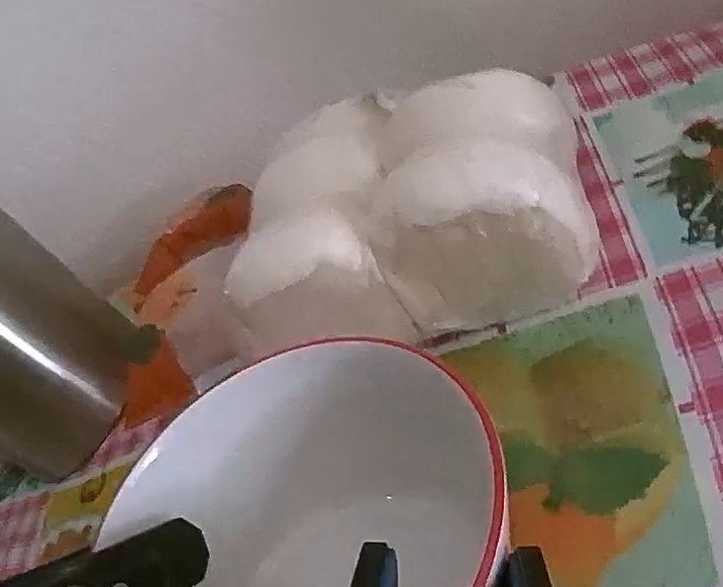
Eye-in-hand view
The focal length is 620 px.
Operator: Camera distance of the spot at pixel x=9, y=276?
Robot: 32.0 centimeters
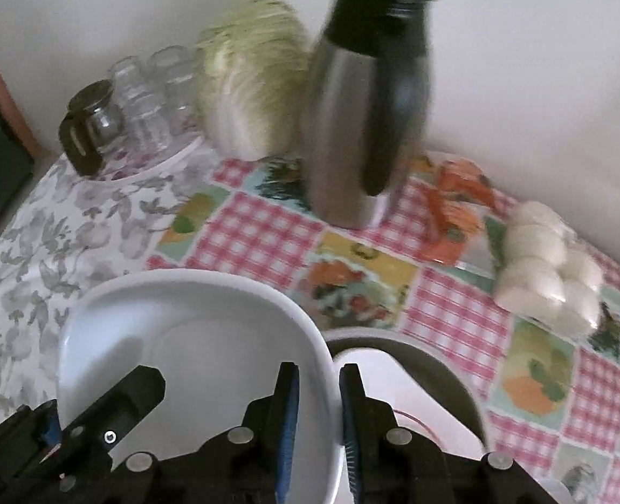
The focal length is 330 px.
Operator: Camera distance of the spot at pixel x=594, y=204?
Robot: 36.7 centimeters
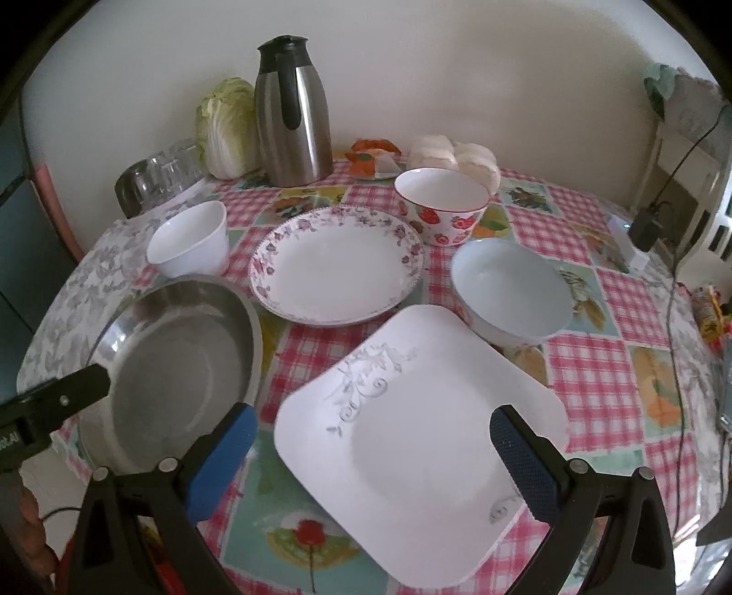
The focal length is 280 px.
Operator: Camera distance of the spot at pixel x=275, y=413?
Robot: 20.3 centimeters
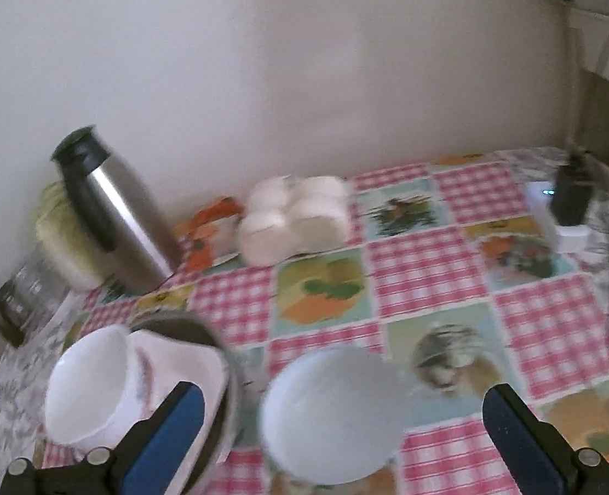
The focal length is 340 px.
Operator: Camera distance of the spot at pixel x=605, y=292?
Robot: 25.8 centimeters
